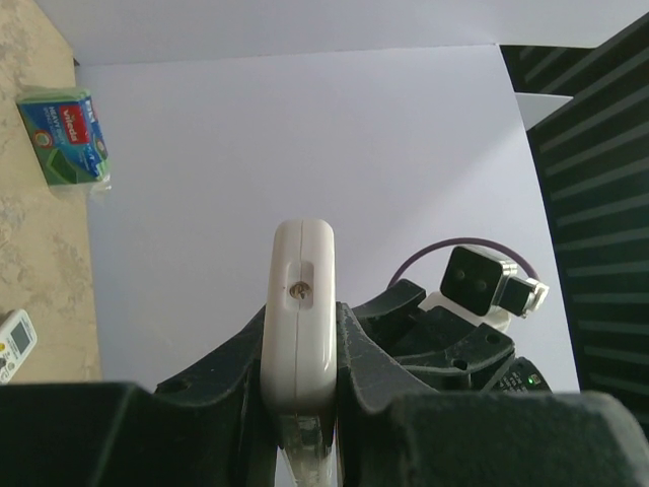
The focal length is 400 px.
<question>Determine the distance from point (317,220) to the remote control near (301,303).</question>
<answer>2.7 cm.</answer>
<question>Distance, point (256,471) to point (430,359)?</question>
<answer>14.3 cm.</answer>
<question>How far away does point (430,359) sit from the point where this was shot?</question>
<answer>21.1 cm.</answer>
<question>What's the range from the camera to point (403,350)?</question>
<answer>25.4 cm.</answer>
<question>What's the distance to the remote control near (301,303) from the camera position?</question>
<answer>9.3 cm.</answer>
